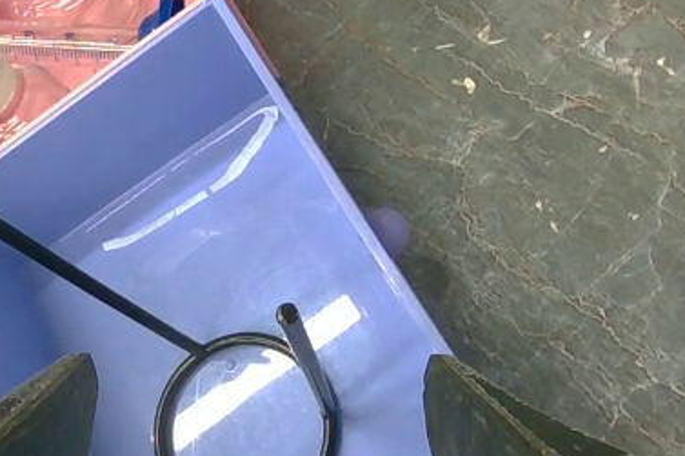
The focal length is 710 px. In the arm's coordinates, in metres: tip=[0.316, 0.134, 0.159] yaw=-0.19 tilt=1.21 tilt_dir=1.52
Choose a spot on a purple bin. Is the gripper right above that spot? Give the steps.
Purple bin: at (175, 178)
Spot straight below the gripper: (386, 443)
Gap right in the picture: about -0.096 m
Gap up in the picture: about 0.130 m
Picture right, in the arm's axes = (cos(yaw), sin(yaw)) = (cos(-0.19), sin(-0.19)) = (0.982, -0.189)
Picture up, in the arm's axes = (-sin(yaw), cos(yaw)) = (0.189, 0.982)
Move = gap right * picture right + gap up * picture up = -0.096 * (0.982, -0.189) + 0.130 * (0.189, 0.982) = (-0.070, 0.146) m
Target = tip + move = (0.316, 0.134) + (-0.070, 0.146) = (0.246, 0.280) m
Length of the move = sqrt((-0.070)^2 + 0.146^2) = 0.162 m
Lined up (within 0.02 m)? 0.162 >= 0.02, so no
